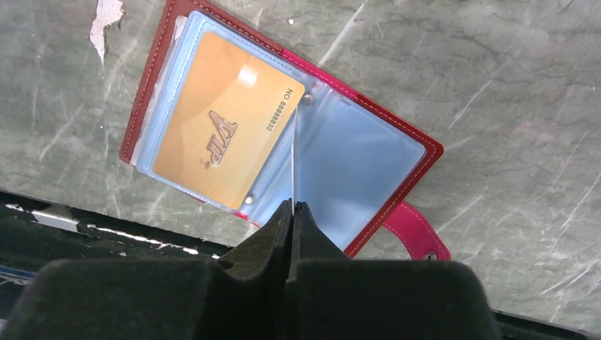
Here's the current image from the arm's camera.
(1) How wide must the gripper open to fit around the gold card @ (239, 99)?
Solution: 5.4cm
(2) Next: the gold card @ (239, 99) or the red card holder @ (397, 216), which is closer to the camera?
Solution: the gold card
